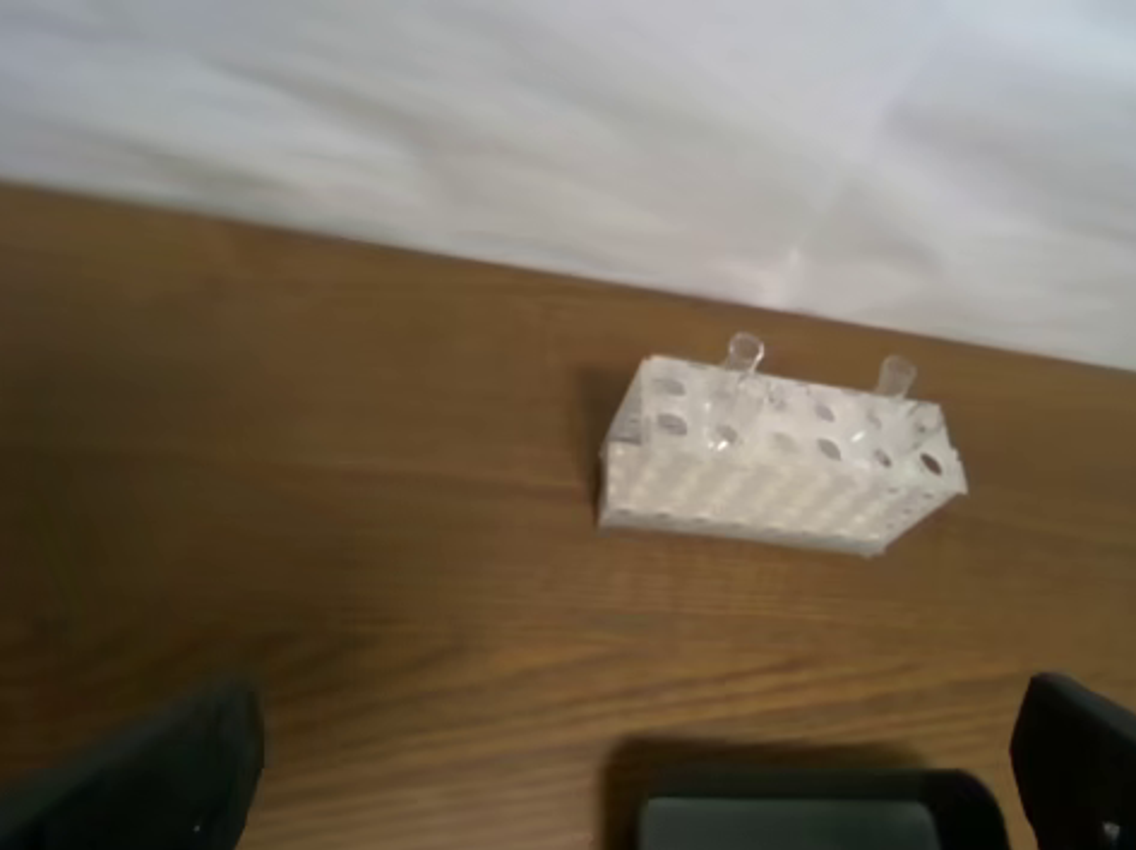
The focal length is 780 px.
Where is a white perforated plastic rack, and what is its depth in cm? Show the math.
Pixel: (757, 457)
Endpoints: (613, 422), (959, 462)
Span in the image = √((959 - 613)² + (462 - 422)²) = 348 px
True span ≈ 19.2 cm
Depth = focal length × true span / span in the image = 780 × 19.2 / 348 = 43.0 cm
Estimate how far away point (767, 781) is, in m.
0.38
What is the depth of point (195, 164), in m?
0.45
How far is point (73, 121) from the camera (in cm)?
42.2
